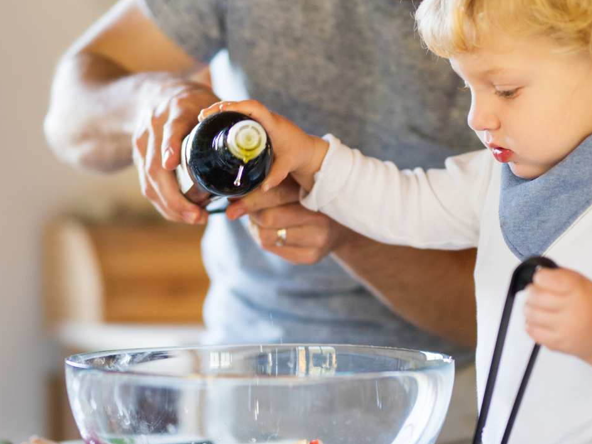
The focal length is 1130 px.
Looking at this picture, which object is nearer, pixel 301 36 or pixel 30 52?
pixel 301 36

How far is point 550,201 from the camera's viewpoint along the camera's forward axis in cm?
82

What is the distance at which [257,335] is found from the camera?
1395 mm

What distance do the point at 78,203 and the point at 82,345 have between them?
1.25ft

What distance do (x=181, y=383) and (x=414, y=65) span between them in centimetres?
75

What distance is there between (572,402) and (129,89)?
645 mm

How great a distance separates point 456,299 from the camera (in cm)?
127

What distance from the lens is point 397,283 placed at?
4.00 feet

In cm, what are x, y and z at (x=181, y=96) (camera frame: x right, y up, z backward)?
(-10, 11, -103)

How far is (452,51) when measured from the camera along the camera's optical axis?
840 millimetres

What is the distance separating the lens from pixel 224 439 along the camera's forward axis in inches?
29.5

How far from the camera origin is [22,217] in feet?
8.78

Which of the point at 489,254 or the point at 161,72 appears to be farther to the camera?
the point at 161,72

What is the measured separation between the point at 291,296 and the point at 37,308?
4.83 feet

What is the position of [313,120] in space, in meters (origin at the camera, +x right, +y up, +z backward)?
(0.02, 0.12, -1.36)

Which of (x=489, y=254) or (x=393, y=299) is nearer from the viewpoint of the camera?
(x=489, y=254)

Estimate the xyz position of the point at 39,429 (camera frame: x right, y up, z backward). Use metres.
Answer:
(-0.61, -0.49, -2.72)

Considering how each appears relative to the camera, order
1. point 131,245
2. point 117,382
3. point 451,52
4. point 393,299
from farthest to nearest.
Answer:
point 131,245
point 393,299
point 451,52
point 117,382

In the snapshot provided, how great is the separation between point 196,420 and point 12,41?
209 centimetres

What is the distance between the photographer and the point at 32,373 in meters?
2.71

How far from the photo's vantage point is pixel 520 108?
2.68ft

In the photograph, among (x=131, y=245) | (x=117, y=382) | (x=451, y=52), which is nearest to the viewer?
(x=117, y=382)

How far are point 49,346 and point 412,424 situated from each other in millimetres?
2098
